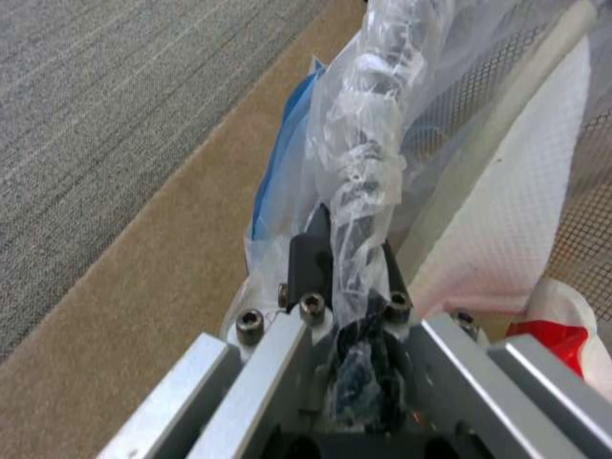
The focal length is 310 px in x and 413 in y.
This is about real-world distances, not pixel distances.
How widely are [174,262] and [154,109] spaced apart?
0.734 feet

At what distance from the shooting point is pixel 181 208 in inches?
17.95

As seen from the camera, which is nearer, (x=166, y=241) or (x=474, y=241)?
(x=474, y=241)

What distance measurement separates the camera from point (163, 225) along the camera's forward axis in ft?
1.444

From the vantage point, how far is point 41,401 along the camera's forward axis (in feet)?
1.099

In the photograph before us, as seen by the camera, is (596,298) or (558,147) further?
(596,298)

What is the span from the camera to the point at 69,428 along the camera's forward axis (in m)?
0.330

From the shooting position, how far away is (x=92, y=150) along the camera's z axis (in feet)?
1.536

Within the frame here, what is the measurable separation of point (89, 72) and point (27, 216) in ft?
0.715

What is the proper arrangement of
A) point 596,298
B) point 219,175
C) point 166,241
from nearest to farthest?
point 596,298 → point 166,241 → point 219,175

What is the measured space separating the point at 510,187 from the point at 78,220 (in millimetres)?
497

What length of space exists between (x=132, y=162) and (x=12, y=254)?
17.0cm

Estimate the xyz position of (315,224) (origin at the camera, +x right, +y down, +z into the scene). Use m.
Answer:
(0.004, -0.002, 0.123)

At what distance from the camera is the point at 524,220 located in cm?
14.0

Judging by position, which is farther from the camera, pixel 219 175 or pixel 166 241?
pixel 219 175

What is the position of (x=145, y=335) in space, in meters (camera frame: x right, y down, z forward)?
(-0.199, 0.096, 0.380)

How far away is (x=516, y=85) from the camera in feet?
0.437

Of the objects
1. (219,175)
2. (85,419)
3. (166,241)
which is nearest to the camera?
(85,419)

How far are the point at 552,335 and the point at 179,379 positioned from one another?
0.529ft

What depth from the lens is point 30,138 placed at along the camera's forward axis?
0.454 meters

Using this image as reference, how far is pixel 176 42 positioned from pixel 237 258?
0.367 m

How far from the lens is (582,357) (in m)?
0.130

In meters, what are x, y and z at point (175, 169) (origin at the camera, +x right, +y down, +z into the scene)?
(-0.204, -0.074, 0.483)
